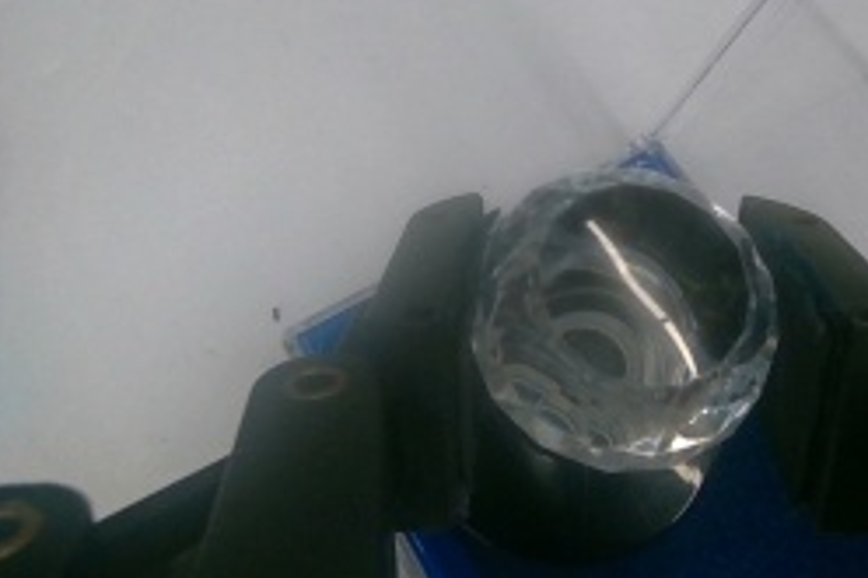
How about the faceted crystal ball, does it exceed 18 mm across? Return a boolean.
True

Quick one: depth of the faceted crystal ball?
~89 mm.

